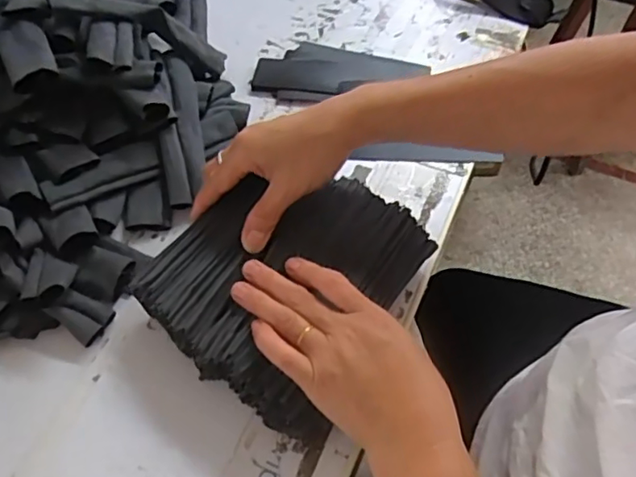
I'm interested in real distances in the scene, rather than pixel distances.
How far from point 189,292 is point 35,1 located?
0.320 metres

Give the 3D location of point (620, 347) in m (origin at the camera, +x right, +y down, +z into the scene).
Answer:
(0.171, 0.062, 0.333)

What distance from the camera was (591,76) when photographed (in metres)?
0.387

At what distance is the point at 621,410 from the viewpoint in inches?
12.31

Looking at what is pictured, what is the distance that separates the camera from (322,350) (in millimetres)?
385

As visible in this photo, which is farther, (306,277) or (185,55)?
(185,55)

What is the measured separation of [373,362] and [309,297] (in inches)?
2.51

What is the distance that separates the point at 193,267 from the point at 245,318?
0.063m

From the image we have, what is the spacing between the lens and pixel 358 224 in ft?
1.525

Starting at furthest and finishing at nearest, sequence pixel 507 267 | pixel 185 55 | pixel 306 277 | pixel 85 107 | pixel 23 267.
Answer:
pixel 507 267 → pixel 185 55 → pixel 85 107 → pixel 23 267 → pixel 306 277

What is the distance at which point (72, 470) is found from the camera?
1.317 feet

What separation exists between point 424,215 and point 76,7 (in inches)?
14.53

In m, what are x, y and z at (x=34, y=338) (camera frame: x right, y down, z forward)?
(-0.224, 0.079, 0.454)

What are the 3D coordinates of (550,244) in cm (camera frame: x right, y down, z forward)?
(56.9, 1.5, 143.7)

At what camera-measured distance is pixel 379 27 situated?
691 millimetres

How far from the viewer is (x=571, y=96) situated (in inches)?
15.36

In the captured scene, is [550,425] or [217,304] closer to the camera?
[550,425]

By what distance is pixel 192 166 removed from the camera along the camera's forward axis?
0.536 m

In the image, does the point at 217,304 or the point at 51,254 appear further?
the point at 51,254

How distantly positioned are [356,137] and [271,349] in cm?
16.3

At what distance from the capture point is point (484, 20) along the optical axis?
69.4cm

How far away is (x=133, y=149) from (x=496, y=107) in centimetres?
32.0

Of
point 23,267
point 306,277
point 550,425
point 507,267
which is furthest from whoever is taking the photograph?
point 507,267
